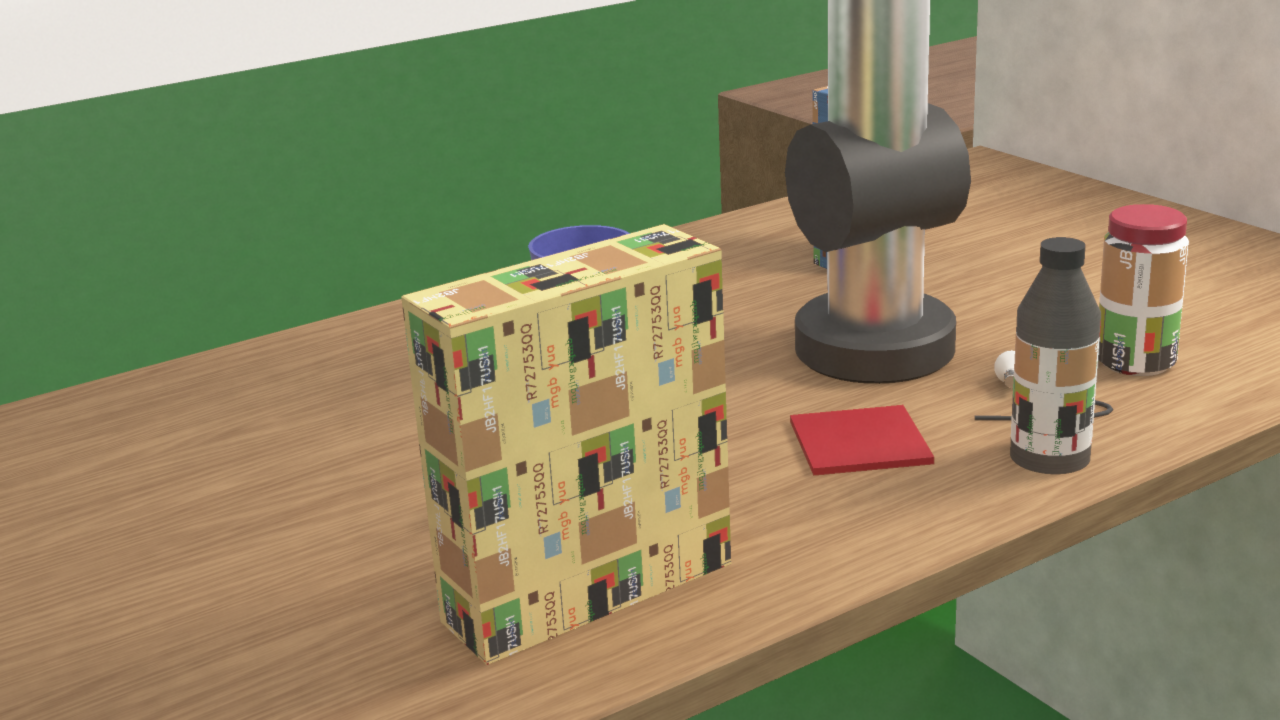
Does the box at (571, 435) or the jar at (1142, 289) sit farther from the camera? jar
Checking: how far is the spot at (735, 337) from my camera right now (feet)? Leave out the unit. 4.5
how far is the spot at (445, 578) from the jar at (1142, 289) in real life
(Unit: feet) Leave out the unit. 2.0
What's the depth of the spot at (926, 461) in this frame (feet)? Leave out the unit. 3.7
the bottle at (1055, 364) further from lens than the spot at (999, 380) No
How long would a straight line from the tile at (860, 440) to the box at (571, 435) be (feet)? Leave out the unit. 1.1
